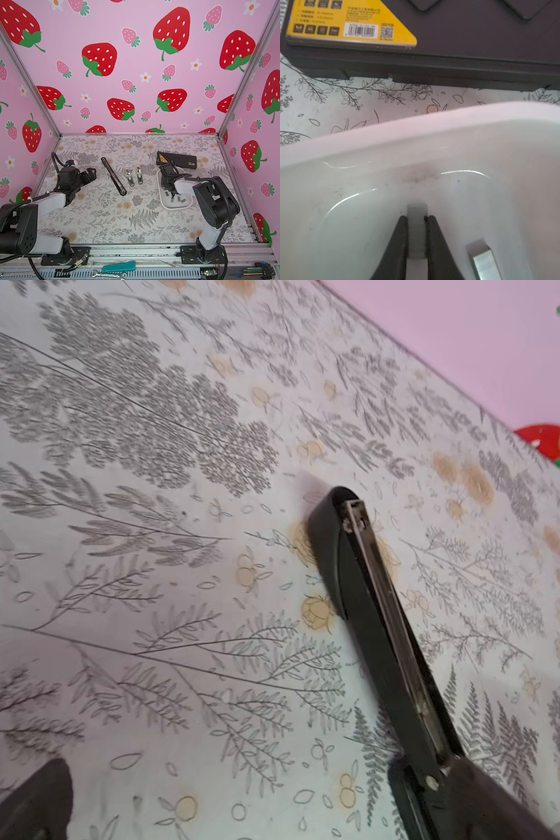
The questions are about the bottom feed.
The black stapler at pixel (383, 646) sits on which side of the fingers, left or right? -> In this image, the black stapler at pixel (383, 646) sits on the gripper's right.
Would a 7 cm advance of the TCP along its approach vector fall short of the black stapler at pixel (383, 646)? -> Yes.
